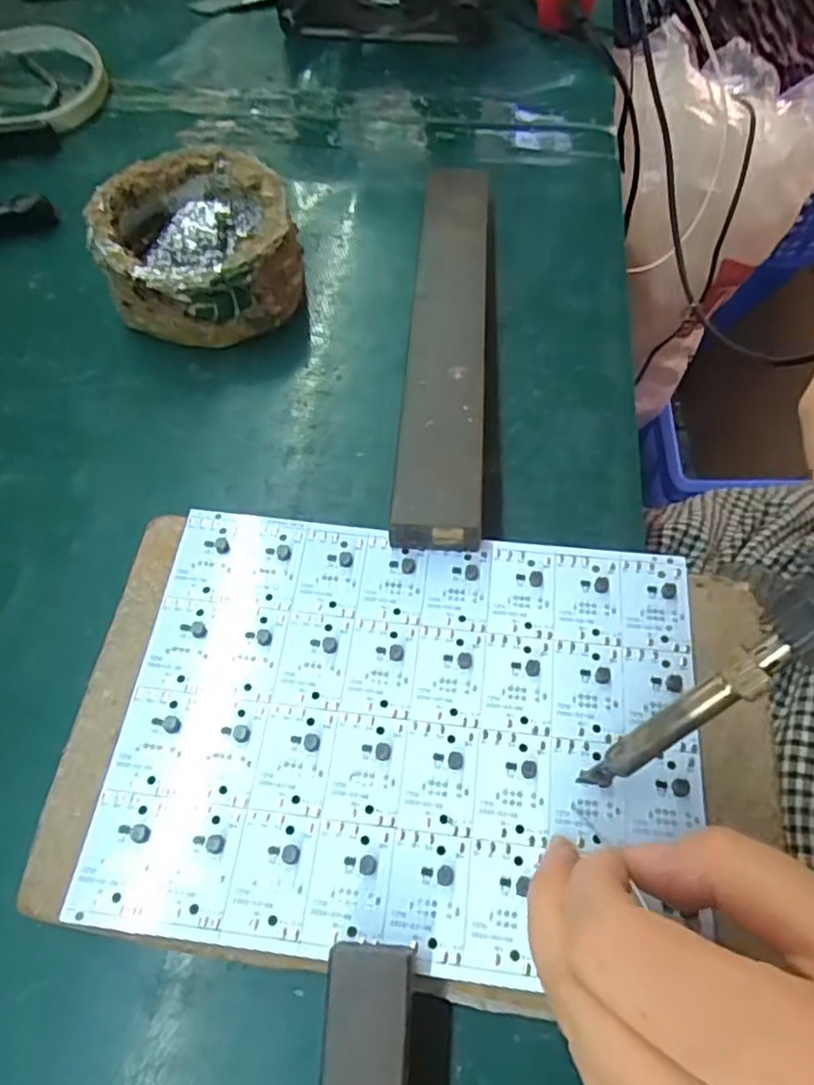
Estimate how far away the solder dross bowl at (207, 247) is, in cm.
29.6
